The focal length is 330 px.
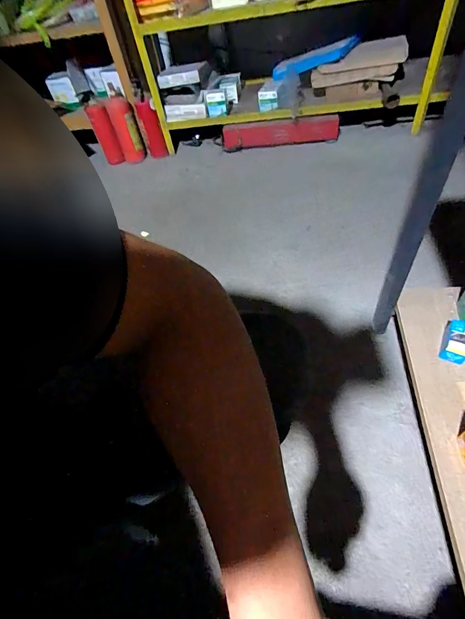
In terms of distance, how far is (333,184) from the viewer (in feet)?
3.887

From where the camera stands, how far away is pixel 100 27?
1.258 metres

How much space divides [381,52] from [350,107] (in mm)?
184

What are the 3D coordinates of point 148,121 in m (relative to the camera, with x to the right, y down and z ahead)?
(-0.331, -0.745, 1.347)

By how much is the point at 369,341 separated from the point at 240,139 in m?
1.006

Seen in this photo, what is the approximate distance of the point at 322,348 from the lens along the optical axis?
0.718 meters

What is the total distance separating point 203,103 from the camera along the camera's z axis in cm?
128.5

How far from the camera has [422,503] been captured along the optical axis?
0.497m

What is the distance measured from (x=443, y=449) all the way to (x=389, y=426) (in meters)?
0.129

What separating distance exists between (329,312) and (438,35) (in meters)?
1.048

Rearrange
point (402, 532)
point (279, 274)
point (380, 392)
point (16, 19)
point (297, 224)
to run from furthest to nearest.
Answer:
point (16, 19), point (297, 224), point (279, 274), point (380, 392), point (402, 532)

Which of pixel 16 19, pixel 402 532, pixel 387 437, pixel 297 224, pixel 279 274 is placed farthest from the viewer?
pixel 16 19

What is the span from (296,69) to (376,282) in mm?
914

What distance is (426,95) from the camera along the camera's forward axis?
1.191m

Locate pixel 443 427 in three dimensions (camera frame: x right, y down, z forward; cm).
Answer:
(31.1, 17.4, 47.3)

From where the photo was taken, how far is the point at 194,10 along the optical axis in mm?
1101

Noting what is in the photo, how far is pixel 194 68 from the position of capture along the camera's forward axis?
4.151 ft

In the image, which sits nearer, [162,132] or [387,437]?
[387,437]

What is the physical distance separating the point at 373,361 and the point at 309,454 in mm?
240

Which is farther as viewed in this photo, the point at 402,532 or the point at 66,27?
the point at 66,27

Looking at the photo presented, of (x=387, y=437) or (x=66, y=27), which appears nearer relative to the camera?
(x=387, y=437)

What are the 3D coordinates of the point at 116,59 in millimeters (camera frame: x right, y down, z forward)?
(-438, -946, 1297)

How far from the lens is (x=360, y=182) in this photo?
46.11 inches
